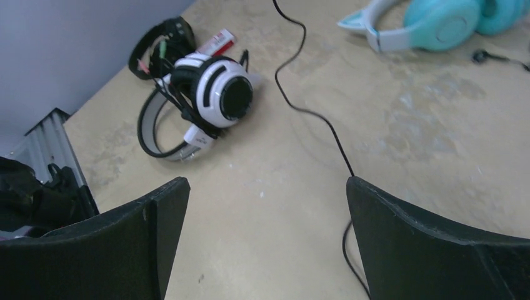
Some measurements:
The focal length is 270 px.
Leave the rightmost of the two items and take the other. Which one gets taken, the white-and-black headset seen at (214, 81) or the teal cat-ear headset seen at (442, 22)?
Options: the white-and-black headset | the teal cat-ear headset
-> the white-and-black headset
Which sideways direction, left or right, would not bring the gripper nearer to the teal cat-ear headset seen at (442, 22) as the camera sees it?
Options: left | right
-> left
